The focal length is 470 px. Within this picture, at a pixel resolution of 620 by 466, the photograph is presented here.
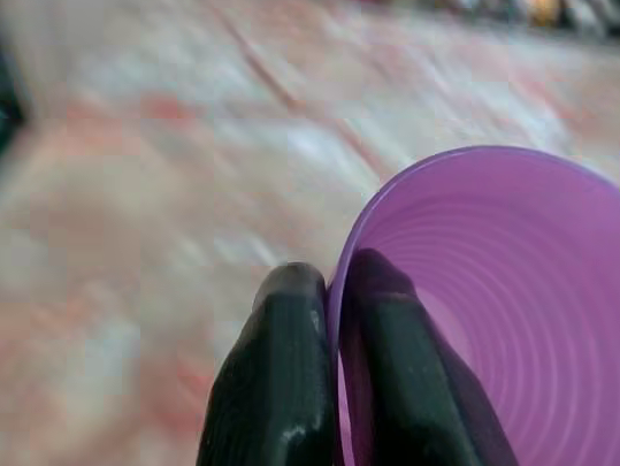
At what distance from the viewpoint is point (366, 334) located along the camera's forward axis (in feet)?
0.225

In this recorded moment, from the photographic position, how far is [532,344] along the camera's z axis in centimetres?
13.3

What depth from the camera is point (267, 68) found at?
0.542 meters

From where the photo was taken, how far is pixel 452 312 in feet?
0.471

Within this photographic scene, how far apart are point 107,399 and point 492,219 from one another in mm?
187

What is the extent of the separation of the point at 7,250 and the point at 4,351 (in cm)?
7.6

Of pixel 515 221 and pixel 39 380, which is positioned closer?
pixel 515 221

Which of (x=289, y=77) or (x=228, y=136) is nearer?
(x=228, y=136)

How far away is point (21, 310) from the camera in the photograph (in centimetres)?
24.3

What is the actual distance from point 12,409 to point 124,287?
0.274 ft

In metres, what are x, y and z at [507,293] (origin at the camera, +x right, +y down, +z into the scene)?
(0.057, 0.018, 0.136)

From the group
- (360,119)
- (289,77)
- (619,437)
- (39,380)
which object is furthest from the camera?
(289,77)

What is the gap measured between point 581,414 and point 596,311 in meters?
0.027

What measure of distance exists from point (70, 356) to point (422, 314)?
214 millimetres

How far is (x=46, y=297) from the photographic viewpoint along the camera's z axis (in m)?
0.252

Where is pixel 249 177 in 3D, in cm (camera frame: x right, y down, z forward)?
(-4.8, -4.3, 37.0)

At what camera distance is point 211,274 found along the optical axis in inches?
11.17

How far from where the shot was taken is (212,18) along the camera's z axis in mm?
656

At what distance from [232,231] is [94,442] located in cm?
15.6

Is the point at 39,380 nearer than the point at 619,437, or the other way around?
the point at 619,437

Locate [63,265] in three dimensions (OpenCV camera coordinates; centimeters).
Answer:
(-14.6, 1.9, 27.1)

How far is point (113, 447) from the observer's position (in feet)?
0.651

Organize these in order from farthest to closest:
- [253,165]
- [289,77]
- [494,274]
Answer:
[289,77], [253,165], [494,274]
